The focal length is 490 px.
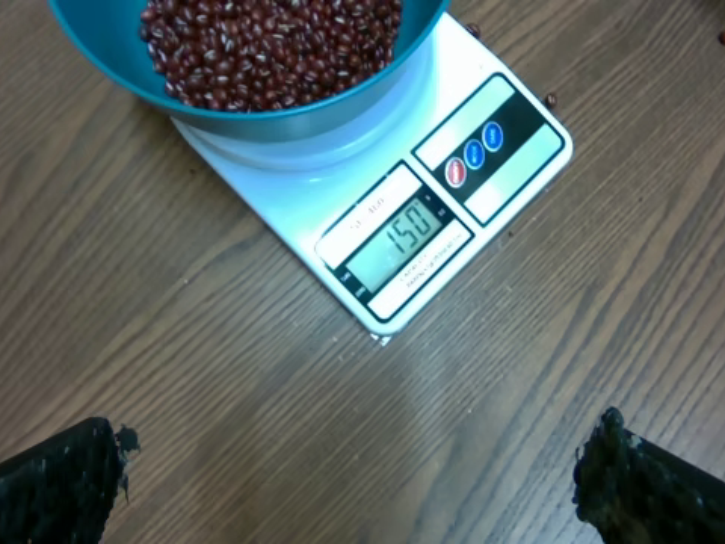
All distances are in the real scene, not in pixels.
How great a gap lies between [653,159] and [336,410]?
0.228 m

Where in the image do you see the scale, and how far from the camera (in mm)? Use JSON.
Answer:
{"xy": [479, 136], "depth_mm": 261}

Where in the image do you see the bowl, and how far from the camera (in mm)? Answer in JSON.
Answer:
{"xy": [314, 117], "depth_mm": 188}

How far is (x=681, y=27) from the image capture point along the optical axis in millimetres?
293

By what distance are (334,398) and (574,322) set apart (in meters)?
0.135

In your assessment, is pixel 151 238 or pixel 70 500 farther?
pixel 151 238

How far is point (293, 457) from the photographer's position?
0.832 feet

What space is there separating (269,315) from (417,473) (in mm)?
114

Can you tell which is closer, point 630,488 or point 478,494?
point 630,488

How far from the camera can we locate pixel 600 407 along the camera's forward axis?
0.258 metres

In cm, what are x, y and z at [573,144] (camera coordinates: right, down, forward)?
(12.1, -7.3, 28.2)

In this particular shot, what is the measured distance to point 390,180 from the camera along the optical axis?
256mm

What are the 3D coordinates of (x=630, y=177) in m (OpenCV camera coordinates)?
(0.153, -0.054, 0.278)

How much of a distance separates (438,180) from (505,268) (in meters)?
0.061

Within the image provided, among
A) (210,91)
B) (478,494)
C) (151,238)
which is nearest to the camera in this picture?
(210,91)

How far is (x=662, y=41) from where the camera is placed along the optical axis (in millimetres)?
292

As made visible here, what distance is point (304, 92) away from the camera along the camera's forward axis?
0.228 metres

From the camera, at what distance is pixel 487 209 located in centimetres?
25.9

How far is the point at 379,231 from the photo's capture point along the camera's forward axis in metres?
0.254
